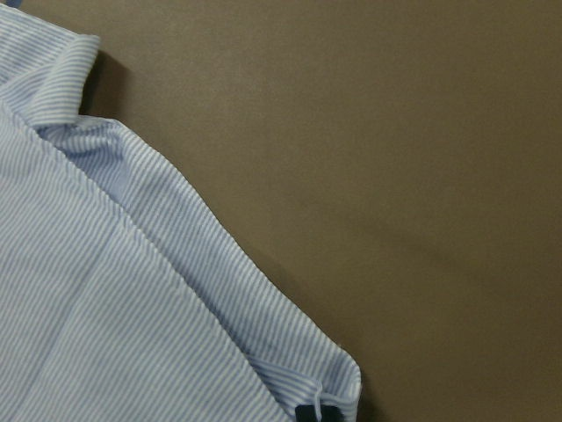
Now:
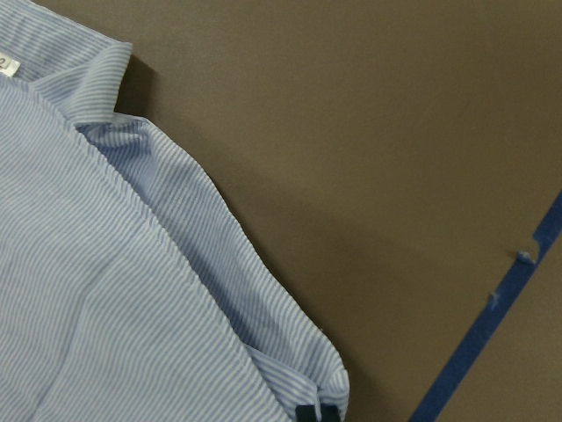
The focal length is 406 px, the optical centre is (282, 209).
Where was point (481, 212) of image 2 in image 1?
out of view
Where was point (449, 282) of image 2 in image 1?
out of view
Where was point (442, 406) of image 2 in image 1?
out of view
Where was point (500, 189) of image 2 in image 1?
out of view
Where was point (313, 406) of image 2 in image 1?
moved
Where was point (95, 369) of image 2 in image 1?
out of view
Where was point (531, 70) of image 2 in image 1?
out of view
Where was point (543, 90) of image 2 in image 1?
out of view
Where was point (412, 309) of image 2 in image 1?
out of view
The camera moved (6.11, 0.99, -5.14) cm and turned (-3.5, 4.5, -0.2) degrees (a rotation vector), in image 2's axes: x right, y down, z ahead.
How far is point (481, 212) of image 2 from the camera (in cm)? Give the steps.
In image 1: out of view, so can't triangulate
Estimated depth: about 20.3 cm
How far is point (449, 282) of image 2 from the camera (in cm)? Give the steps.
In image 1: out of view, so can't triangulate
Estimated depth: about 20.2 cm
